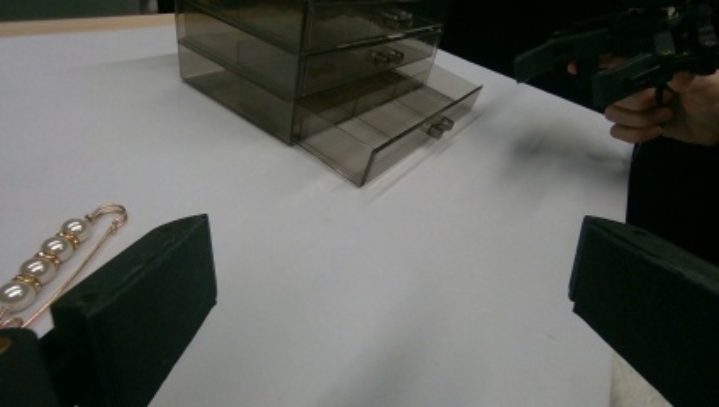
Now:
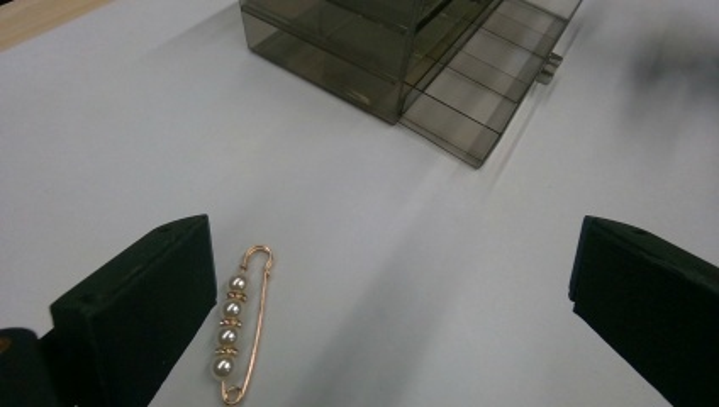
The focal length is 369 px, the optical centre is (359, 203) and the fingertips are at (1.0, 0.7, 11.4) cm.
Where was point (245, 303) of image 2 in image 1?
[74, 246]
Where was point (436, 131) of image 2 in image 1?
[330, 154]
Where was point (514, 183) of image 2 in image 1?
[393, 203]
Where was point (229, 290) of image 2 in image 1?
[60, 230]
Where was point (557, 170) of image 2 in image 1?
[435, 200]
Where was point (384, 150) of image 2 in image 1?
[277, 161]
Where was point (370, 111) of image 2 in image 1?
[273, 133]
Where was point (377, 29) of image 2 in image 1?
[277, 54]
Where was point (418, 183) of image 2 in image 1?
[299, 189]
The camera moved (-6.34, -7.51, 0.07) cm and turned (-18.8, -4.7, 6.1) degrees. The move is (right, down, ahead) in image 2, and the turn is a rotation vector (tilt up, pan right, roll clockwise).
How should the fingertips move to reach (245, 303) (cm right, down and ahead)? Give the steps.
Same point in image 1: (74, 246)
Lens distortion: small
Without the rotation = (74, 246) rotated by (18.8, 4.7, -6.1) degrees = (118, 152)
Disparity in y = 152 - 303 = -151 px
Pixels from centre = 152 - 203 = -51 px
Depth = (focal length · move down - pixels from centre · move ahead) / disparity = (369 · (-7.51) - (-51) · 0.07) / (-151) = (-2771.19 - (-3.57)) / (-151) = -2767.62 / (-151) = 18.3 cm
Right of the camera = (x - centre x) · depth / focal length = (245 - 359) · 18.3 / 369 = -5.7 cm
Down from the camera = (y - centre y) · depth / focal length = (303 - 203) · 18.3 / 369 = 5.0 cm
From the fingertips = (right, down, depth) - fingertips = (-5.7, 5.0, 18.3) - (1.0, 0.7, 11.4) = (-6.7, 4.3, 6.9) cm
Is that point where the fingertips would close? no
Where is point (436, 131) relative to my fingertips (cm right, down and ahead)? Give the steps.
Same point in image 1: (330, 154)
Lens distortion: small
Without the rotation = (330, 154) rotated by (18.8, 4.7, -6.1) degrees = (347, 23)
Disparity in y = 23 - 131 = -108 px
Pixels from centre = 23 - 203 = -180 px
Depth = (focal length · move down - pixels from centre · move ahead) / disparity = (369 · (-7.51) - (-180) · 0.07) / (-108) = (-2771.19 - (-12.6)) / (-108) = -2758.59 / (-108) = 25.5 cm
Right of the camera = (x - centre x) · depth / focal length = (436 - 359) · 25.5 / 369 = 5.3 cm
Down from the camera = (y - centre y) · depth / focal length = (131 - 203) · 25.5 / 369 = -5.0 cm
From the fingertips = (right, down, depth) - fingertips = (5.3, -5.0, 25.5) - (1.0, 0.7, 11.4) = (4.3, -5.7, 14.1) cm
Is that point where the fingertips would close? no
